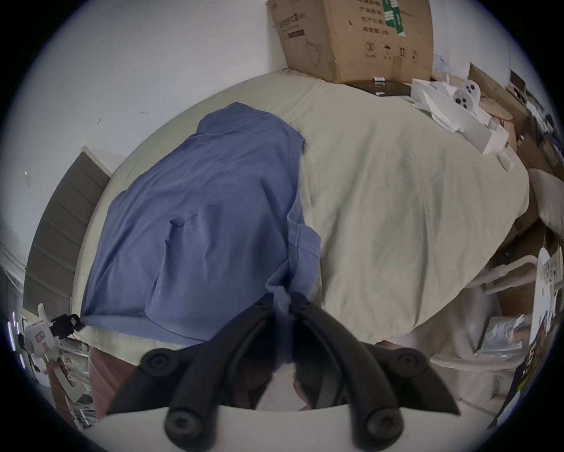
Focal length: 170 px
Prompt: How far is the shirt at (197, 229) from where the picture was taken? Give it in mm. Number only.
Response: 207

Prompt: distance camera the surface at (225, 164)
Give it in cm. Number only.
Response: 27.3

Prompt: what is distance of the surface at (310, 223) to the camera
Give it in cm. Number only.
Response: 18.1

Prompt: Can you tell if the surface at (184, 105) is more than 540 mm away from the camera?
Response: Yep.

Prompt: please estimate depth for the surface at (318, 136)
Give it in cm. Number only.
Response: 25.4

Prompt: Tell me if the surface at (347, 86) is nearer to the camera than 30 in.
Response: Yep.

